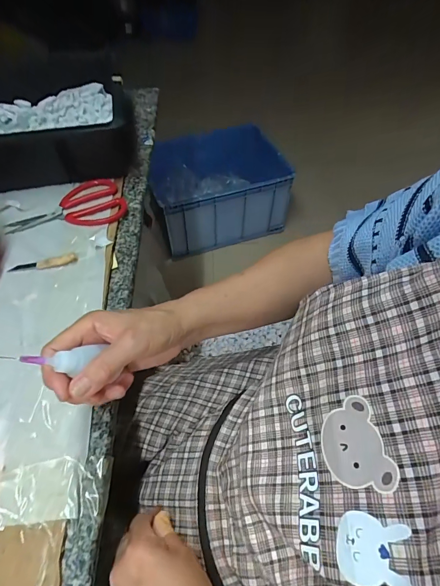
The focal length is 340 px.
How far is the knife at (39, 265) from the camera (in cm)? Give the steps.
Edges: (8, 272), (77, 256)
True span across the line of sight ≈ 9.1 cm
Span in the image = √((77 − 8)² + (272 − 256)²) = 71 px
Depth = focal length × true span ÷ span in the image = 340 × 9.1 ÷ 71 = 43.6 cm
